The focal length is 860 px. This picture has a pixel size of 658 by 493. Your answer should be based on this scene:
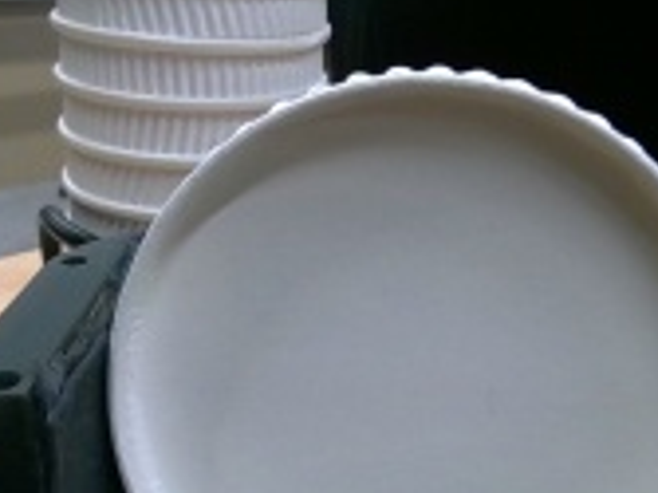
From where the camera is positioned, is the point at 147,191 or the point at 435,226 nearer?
the point at 435,226

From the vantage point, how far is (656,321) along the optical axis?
0.288 feet

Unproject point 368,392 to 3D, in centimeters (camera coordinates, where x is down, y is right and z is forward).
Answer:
(1.5, 0.4, 9.0)

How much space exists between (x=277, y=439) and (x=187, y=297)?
0.018m

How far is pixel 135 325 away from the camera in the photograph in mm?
87

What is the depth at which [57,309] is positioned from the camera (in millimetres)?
85

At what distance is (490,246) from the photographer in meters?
0.089

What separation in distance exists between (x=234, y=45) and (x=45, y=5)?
1.508 metres

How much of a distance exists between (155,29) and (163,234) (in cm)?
14.2

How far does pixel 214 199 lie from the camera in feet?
0.288

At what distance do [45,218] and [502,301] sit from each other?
197 mm

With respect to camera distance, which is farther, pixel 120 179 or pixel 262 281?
pixel 120 179

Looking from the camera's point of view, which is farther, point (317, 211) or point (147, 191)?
point (147, 191)

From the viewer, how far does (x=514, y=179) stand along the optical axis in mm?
88

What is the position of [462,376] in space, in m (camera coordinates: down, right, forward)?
(0.014, 0.014, 0.090)

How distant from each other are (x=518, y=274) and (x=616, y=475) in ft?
0.077

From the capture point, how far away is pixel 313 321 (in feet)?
0.295

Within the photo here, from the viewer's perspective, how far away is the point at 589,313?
0.089m

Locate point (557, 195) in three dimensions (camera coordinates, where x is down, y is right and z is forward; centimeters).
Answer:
(-0.5, 2.4, 8.8)

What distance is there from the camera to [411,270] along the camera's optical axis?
0.090 metres

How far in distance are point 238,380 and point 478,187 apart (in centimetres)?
3.2
